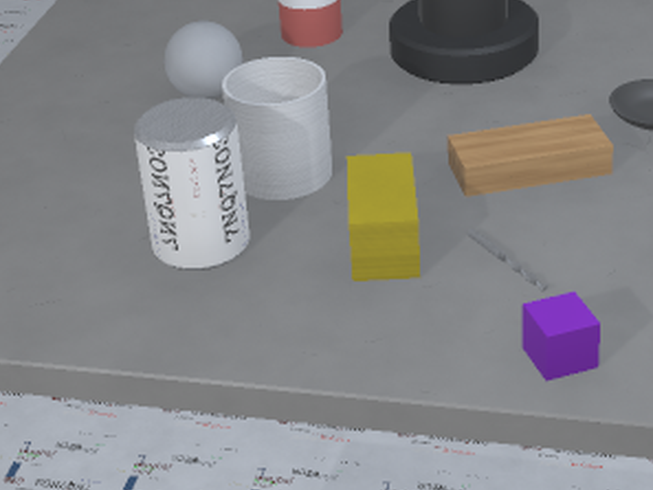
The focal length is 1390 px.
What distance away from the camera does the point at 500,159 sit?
108.1 cm

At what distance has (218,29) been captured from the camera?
1.216 metres

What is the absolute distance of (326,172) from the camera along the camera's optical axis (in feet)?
3.654

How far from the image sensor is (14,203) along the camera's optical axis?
3.688 feet

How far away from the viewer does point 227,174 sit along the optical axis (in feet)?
3.261

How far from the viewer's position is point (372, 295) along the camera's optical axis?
0.990 m

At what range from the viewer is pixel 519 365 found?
0.917 metres

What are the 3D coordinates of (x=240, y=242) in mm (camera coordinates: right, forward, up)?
(-64, 1033, 2)

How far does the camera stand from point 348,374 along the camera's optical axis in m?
0.921
